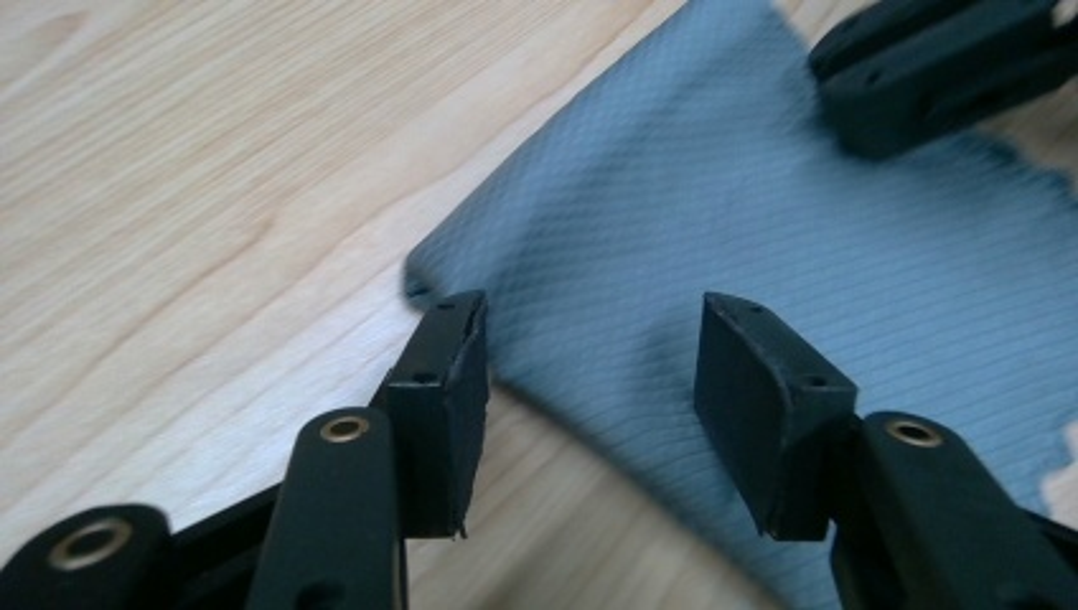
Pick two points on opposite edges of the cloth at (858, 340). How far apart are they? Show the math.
Actual span ≈ 11.4 cm
Edges: (565, 107), (1041, 485)
Apparent span = √((1041 − 565)² + (485 − 107)²) = 608 px
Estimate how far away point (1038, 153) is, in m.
0.14
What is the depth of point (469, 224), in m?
0.10
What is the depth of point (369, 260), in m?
0.12
